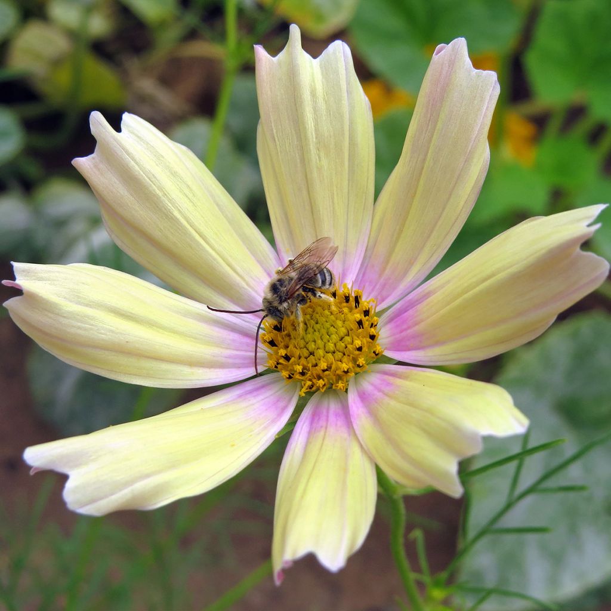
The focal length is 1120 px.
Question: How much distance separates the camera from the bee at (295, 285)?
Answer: That's 14.6cm.

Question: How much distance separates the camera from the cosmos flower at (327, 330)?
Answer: That's 14.9cm.

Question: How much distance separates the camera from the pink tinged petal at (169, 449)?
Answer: That's 12.8cm.

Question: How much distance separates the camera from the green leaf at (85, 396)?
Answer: That's 21.7cm.

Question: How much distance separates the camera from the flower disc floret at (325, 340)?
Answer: That's 14.8cm.

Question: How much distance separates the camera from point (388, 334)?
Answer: That's 14.8cm.

